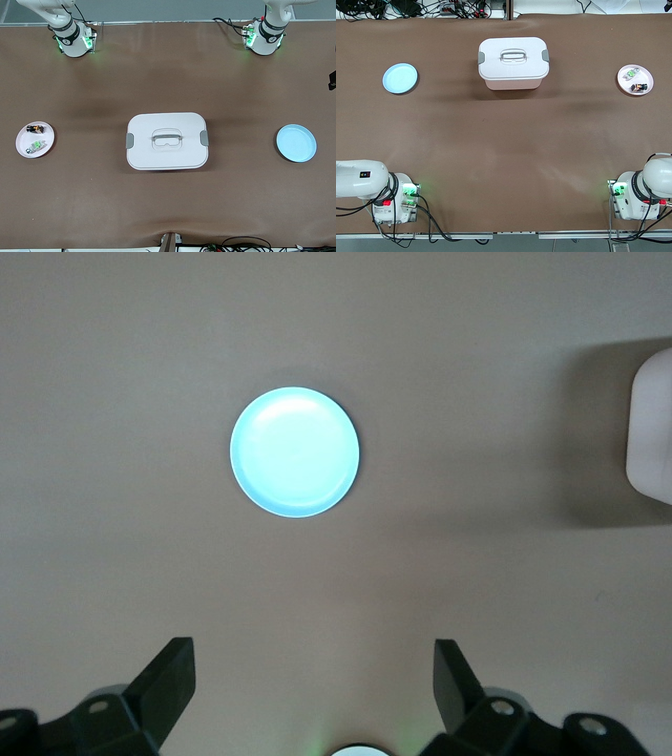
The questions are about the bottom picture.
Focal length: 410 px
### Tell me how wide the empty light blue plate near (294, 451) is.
0.185 meters

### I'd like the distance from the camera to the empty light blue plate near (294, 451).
0.589 meters

